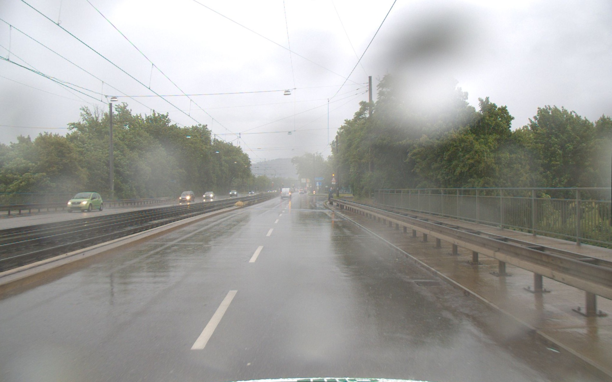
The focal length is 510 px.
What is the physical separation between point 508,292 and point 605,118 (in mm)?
67915

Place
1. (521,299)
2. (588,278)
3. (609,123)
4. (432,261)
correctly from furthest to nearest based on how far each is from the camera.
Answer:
(609,123)
(432,261)
(521,299)
(588,278)

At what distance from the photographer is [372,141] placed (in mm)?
49389

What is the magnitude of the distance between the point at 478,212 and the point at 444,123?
1079 inches

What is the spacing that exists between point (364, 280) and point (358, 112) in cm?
3982

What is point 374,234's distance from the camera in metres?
17.4

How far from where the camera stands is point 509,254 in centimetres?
777

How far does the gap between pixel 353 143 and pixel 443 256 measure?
36.0m

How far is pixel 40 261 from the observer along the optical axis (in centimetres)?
991

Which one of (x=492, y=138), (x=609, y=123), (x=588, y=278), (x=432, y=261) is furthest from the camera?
(x=609, y=123)

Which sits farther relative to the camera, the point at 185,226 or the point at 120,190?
the point at 120,190

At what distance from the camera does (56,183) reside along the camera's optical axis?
56.0m

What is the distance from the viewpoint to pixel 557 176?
61.8 metres

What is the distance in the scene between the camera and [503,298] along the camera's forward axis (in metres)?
6.90

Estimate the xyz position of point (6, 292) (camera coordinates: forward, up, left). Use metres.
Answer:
(7.79, -1.50, 4.60)

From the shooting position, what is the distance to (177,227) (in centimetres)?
1899

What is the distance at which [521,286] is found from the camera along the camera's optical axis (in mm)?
7563

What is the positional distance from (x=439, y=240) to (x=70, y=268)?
27.4 feet

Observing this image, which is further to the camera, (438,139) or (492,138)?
(438,139)

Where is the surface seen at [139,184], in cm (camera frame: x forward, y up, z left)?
(7531, 42, 2510)

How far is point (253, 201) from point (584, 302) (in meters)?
49.0

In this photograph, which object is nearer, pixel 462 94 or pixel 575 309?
pixel 575 309

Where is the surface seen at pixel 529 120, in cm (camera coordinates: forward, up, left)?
(6564, 823, -2791)
